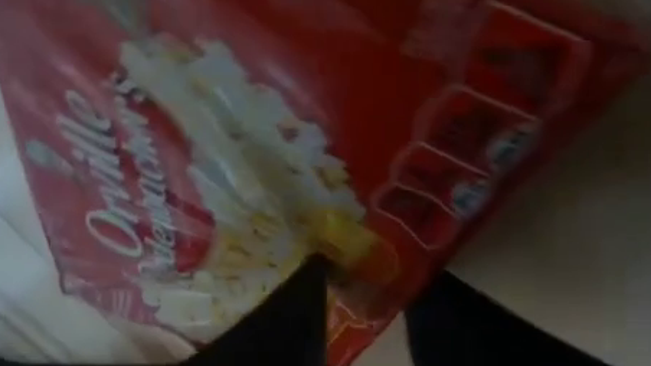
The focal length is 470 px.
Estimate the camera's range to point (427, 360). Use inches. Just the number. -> 3.4
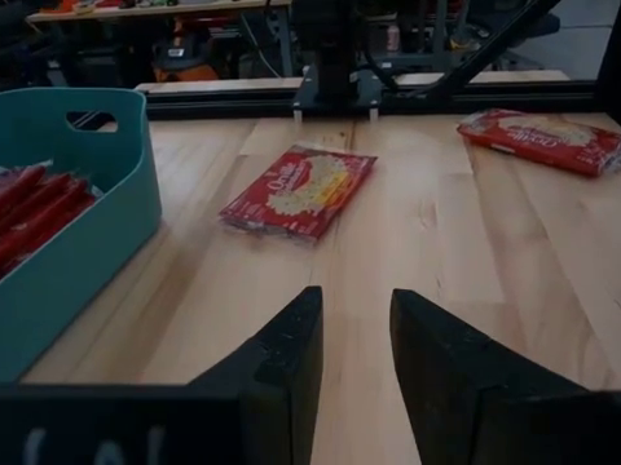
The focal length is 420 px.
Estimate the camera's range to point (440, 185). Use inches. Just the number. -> 16.8
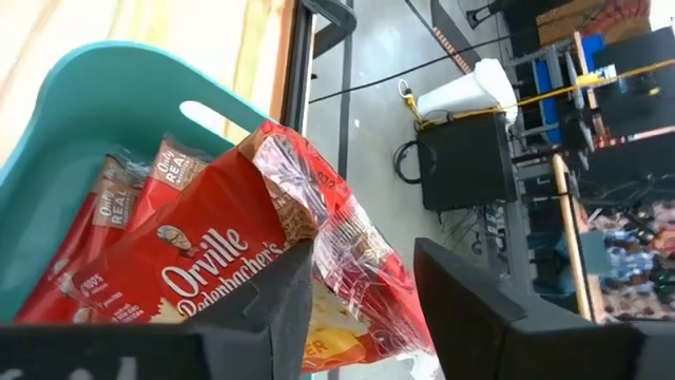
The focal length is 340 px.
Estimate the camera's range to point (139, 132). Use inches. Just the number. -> 9.5
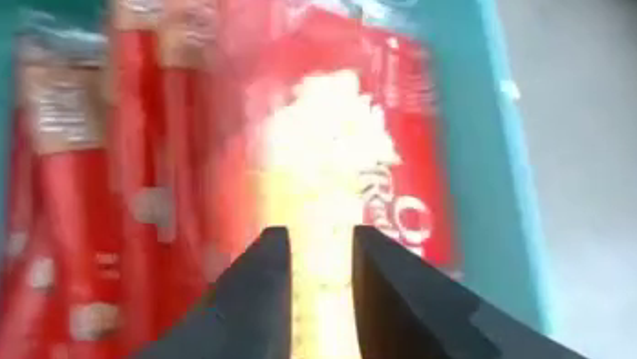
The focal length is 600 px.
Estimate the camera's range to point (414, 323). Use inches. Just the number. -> 2.9
